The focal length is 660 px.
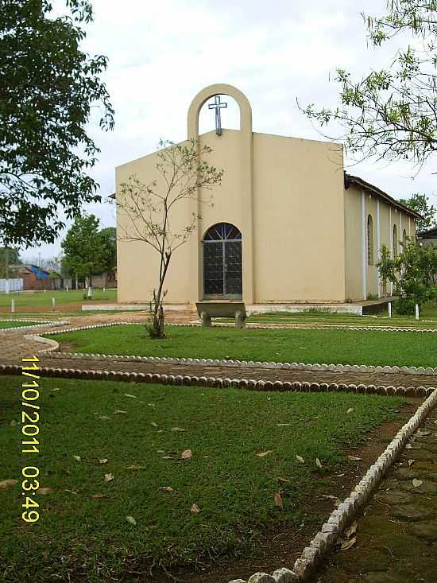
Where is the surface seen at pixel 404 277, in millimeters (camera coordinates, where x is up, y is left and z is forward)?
(431, -5926, 21062)

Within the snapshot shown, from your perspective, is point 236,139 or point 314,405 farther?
point 236,139

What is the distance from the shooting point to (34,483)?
4.37m

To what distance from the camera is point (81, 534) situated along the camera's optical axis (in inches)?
141

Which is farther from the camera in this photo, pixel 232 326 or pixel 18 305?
pixel 18 305

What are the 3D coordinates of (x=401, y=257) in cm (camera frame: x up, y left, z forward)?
(109, -583, 2098)

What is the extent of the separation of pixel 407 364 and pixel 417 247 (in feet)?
43.2

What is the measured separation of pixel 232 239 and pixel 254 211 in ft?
4.39

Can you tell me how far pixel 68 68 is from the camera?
282 inches

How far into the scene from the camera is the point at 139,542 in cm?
350

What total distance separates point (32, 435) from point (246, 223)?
18725mm

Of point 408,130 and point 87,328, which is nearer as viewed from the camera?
point 408,130

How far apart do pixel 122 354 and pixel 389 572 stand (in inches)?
318

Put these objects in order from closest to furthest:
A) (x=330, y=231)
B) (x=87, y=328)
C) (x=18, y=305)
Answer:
(x=87, y=328), (x=330, y=231), (x=18, y=305)

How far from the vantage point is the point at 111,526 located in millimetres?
3697

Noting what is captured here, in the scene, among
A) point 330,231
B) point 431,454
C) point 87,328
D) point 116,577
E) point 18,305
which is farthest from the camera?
point 18,305

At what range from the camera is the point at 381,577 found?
325 cm

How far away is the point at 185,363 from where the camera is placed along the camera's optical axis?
9.86 m

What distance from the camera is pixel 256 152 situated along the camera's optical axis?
23.9 m

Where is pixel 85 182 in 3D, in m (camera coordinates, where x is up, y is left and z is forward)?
(1.22, 1.50, 7.41)

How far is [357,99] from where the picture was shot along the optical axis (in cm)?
600

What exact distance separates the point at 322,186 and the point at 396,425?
1755cm

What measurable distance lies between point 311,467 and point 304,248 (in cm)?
1860
